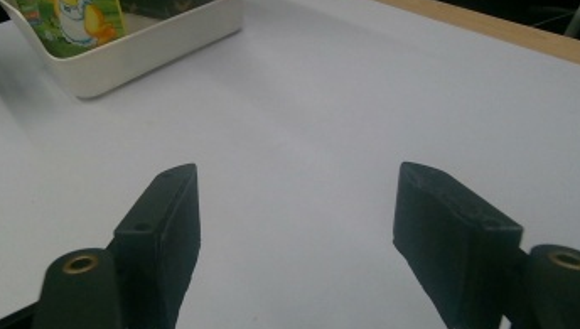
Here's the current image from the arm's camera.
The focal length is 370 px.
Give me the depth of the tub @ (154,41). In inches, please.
14.0
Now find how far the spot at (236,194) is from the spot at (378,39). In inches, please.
10.2
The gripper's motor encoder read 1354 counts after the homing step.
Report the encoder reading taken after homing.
The encoder read 1354 counts after homing.
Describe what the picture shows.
Two dark gripper fingers reach over a mostly bare white surface, with a white container of printed items at the top left and a pale wood edge at the top right.
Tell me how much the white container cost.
Can't tell from the photo.
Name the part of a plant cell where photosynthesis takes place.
Photosynthesis takes place in the chloroplasts.
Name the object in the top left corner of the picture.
It is a white open container with colourful printed items inside.
